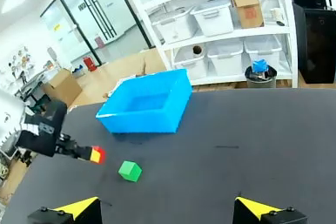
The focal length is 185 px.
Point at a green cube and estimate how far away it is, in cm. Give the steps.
Location: (130, 169)
Endpoints: (120, 165), (139, 176)
Size in pixels = √((139 - 120)² + (176 - 165)²) = 22 px
Physical size ≈ 4.5 cm
Depth = focal length × physical size / size in pixels = 185 × 4.5 / 22 = 37.8 cm
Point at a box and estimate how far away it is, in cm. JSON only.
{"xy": [145, 112], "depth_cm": 39.2}
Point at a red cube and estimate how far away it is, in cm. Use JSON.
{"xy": [97, 154], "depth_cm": 35.3}
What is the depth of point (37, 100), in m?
3.194
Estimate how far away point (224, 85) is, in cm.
161.6
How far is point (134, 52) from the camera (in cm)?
370.2
